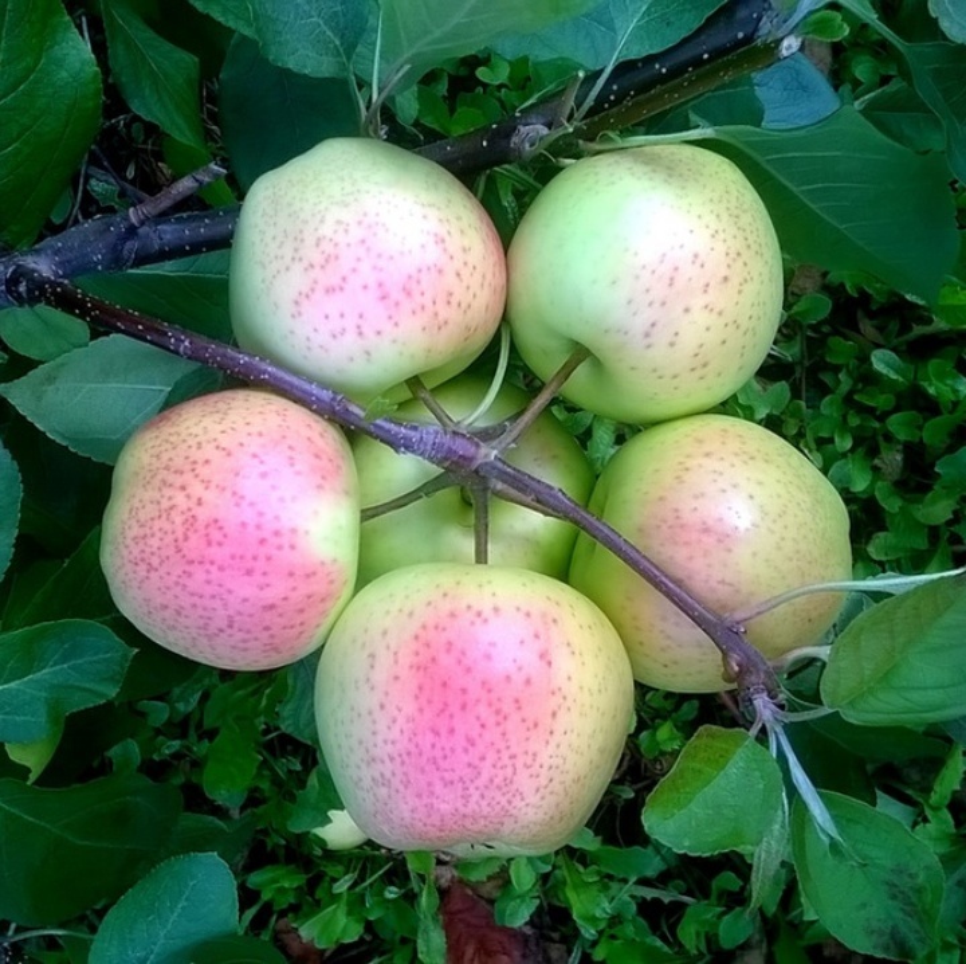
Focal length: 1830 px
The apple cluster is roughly 173 millimetres across.
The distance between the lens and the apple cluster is 447 millimetres.
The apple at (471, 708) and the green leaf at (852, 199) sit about 168 millimetres from each other.
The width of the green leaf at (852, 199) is 38 millimetres.
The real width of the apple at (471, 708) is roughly 75 millimetres.
